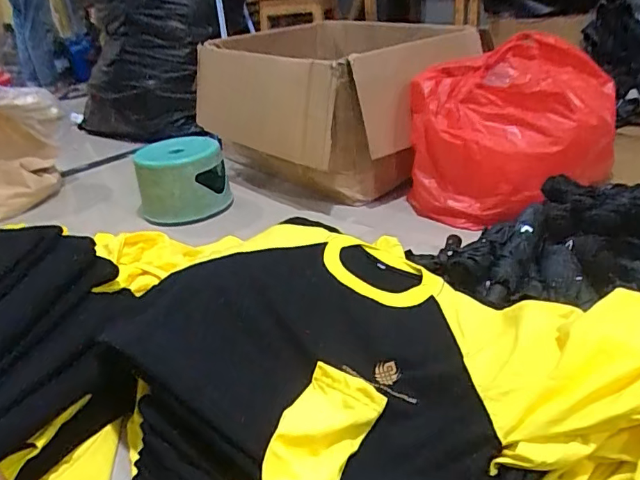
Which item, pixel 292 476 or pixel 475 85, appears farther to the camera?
pixel 475 85

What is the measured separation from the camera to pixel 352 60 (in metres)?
1.15

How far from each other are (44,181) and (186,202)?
1.562 feet

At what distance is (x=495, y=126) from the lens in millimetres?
1092

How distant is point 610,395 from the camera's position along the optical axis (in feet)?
1.44

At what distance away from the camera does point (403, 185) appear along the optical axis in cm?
125.8

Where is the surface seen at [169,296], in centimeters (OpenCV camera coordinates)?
(-22.7, 8.4, 74.8)

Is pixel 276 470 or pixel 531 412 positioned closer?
pixel 531 412

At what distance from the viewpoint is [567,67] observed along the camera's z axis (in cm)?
110.1

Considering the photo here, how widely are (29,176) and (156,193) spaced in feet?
1.43

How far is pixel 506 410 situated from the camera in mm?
483

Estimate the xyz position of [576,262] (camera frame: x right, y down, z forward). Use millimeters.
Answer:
(403, 36, 781)

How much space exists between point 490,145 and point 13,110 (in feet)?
4.28

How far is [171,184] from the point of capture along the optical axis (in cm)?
124.5

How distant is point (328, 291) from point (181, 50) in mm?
1224

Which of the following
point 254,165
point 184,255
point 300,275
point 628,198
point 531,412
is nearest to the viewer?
point 531,412

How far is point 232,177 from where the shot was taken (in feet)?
5.31

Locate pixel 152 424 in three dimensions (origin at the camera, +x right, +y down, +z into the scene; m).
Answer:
(-0.211, 0.232, 0.625)

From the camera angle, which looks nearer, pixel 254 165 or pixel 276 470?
pixel 276 470

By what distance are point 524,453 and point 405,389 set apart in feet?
0.55

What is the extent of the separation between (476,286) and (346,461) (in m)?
0.40

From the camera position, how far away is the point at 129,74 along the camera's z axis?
183.4 cm

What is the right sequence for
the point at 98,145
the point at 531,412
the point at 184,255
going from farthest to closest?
the point at 98,145 > the point at 184,255 > the point at 531,412
